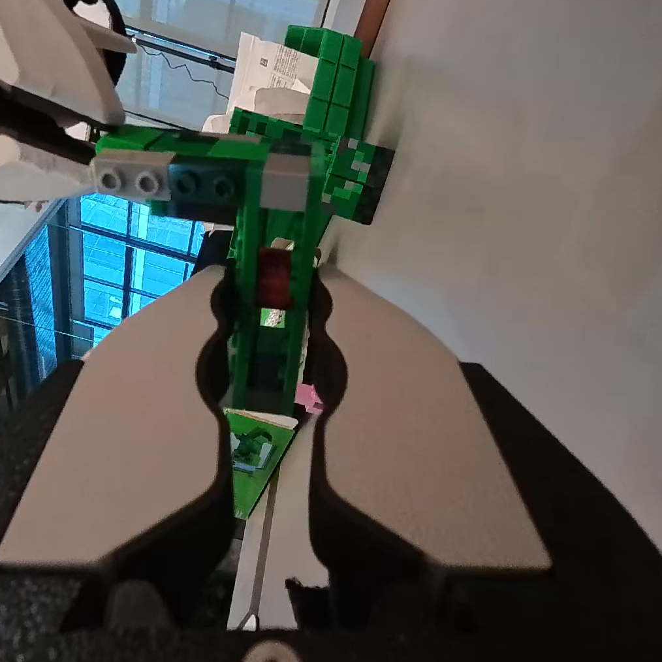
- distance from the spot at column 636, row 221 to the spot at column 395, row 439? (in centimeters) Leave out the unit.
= 10.8
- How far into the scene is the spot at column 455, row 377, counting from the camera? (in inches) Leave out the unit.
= 3.8
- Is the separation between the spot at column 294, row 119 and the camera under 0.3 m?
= no
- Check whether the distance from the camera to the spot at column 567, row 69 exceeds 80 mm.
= yes
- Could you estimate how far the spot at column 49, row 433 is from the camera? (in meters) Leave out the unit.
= 0.075
